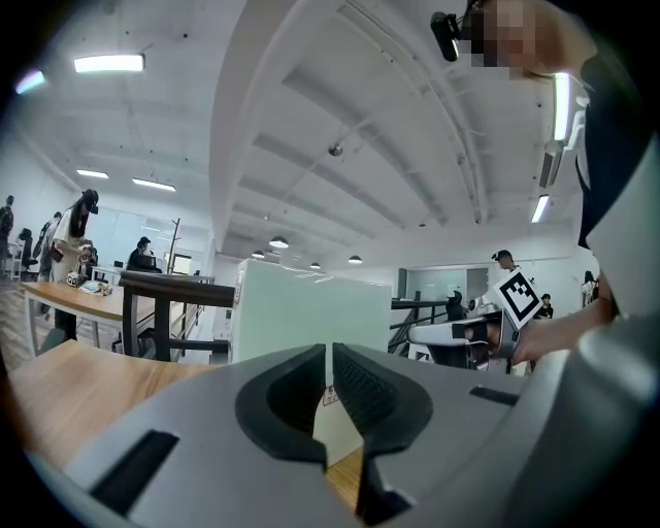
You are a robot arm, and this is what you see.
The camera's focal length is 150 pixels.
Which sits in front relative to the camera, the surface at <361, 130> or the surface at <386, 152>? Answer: The surface at <361, 130>.
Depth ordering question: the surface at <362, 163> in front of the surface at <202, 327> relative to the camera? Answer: No.
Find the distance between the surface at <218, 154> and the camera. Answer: 1.14m.
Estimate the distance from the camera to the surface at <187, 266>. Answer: 5.59m.
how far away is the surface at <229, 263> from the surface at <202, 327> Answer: 5.27m.
